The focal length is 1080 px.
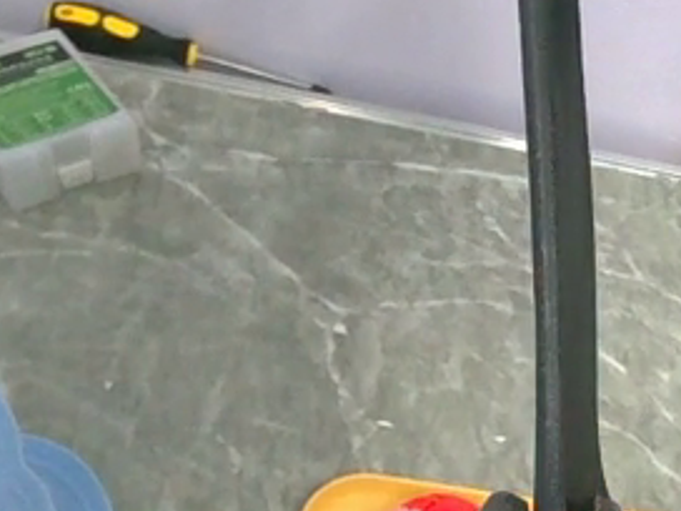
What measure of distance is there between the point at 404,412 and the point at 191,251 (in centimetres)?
17.6

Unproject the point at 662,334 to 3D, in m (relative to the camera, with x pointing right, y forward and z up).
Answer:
(0.209, 0.687, -0.050)

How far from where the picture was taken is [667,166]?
32.59 inches

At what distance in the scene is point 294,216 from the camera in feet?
2.45

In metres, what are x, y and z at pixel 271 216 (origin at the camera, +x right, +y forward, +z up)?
(-0.040, 0.745, 0.024)

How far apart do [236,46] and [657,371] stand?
0.41 metres

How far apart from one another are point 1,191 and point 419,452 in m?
0.30

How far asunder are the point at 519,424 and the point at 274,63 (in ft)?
1.22

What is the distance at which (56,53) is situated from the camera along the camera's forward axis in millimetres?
778

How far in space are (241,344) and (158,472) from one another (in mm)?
97

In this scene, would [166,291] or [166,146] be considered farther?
[166,146]

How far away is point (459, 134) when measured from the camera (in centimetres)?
81.3

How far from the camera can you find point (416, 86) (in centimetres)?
85.9

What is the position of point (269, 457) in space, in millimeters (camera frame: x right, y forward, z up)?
(-37, 616, -112)

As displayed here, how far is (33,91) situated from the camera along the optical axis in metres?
0.75

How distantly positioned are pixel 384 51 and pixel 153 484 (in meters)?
0.39

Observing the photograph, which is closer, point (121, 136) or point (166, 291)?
point (166, 291)

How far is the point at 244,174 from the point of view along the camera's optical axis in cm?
77.2

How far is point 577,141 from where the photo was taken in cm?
13.6

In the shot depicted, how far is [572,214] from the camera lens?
0.436ft
